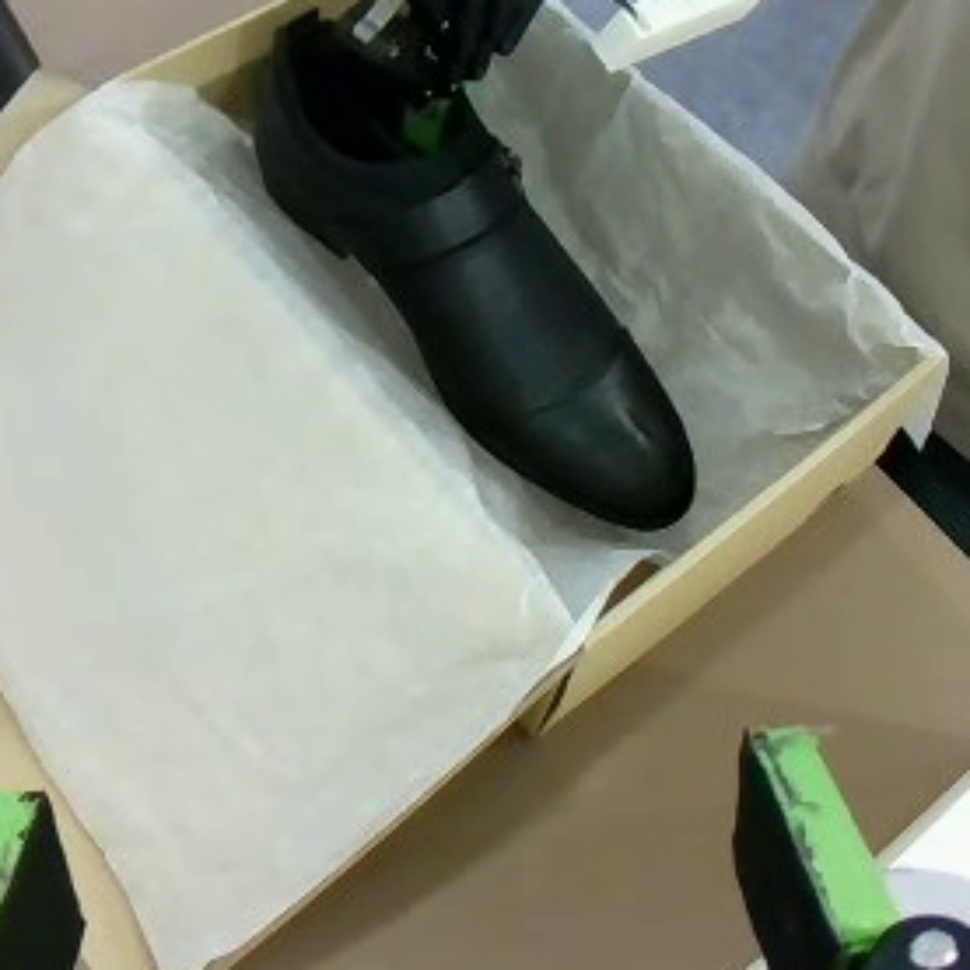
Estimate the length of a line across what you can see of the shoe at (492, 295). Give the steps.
Real size ≈ 26.7 cm
Edge pixels: (279, 40), (678, 519)
Size in pixels = √((678 - 279)² + (519 - 40)²) = 623 px
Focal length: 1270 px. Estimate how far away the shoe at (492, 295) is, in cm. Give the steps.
Distance = focal length · real size / size in pixels = 1270 · 26.7 / 623 = 54.4 cm
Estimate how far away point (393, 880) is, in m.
0.491
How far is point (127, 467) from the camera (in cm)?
50.3
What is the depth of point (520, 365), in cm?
50.9
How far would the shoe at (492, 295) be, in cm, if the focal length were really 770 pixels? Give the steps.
Distance = focal length · real size / size in pixels = 770 · 26.7 / 623 = 33.0 cm
